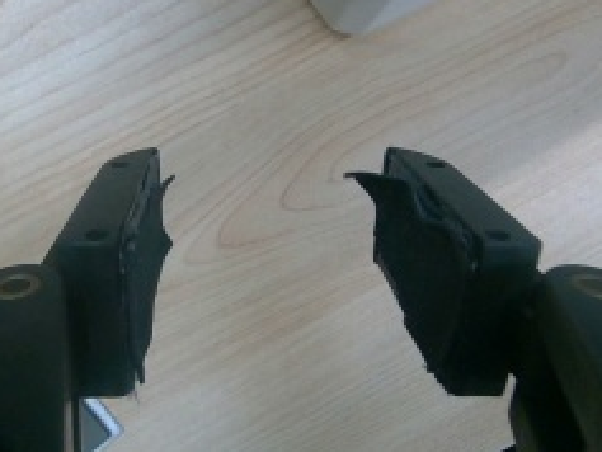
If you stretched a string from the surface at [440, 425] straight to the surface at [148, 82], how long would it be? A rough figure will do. 0.18 m
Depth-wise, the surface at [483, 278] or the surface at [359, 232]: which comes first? The surface at [483, 278]
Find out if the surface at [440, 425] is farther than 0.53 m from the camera No
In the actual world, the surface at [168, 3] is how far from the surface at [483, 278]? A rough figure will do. 0.18 m
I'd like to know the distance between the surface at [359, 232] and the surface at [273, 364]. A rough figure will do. 0.06 m
